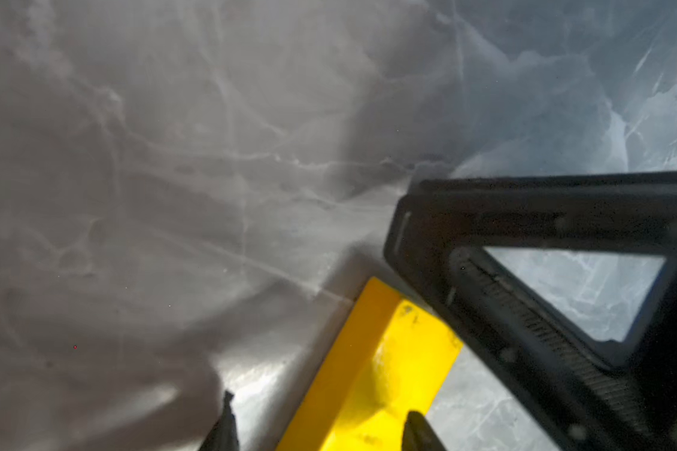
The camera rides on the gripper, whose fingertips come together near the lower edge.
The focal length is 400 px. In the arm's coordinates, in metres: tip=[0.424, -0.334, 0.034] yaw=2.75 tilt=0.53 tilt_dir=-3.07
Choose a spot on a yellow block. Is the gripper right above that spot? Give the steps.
Yellow block: at (382, 374)
Where the gripper would land: (315, 420)
Error right in the image: about 0.016 m
Error up in the image: about 0.010 m
Image right, in the arm's axes = (cos(yaw), sin(yaw)) = (cos(2.75), sin(2.75)) = (-0.924, 0.382)
Image up, in the arm's axes = (-sin(yaw), cos(yaw)) = (-0.382, -0.924)
Move = error right * image right + error up * image up = 0.016 * (-0.924, 0.382) + 0.010 * (-0.382, -0.924) = (-0.019, -0.003) m
Target = tip + move = (0.424, -0.334) + (-0.019, -0.003) = (0.405, -0.337) m
Length of the move = sqrt((-0.019)^2 + (-0.003)^2) = 0.019 m
Lined up (within 0.02 m)? 0.019 < 0.02, so yes
